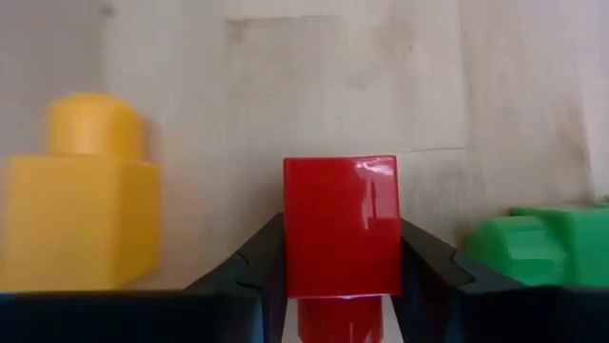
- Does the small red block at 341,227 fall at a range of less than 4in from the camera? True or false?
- True
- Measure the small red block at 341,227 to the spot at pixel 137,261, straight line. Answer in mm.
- Approximately 66mm
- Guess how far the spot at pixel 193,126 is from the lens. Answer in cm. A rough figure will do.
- Approximately 12cm
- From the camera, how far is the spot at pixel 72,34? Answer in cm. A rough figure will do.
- Approximately 12cm
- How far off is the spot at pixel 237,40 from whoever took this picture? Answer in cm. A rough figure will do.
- Approximately 12cm
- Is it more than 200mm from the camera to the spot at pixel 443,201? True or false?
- False
